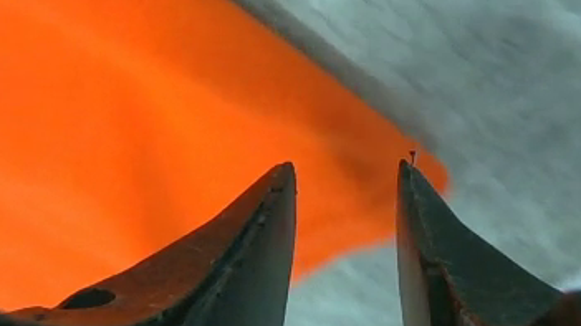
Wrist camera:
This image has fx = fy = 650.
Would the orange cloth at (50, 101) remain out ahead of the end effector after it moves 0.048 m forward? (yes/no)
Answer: no
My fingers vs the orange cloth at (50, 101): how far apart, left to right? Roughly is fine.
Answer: 8 cm left
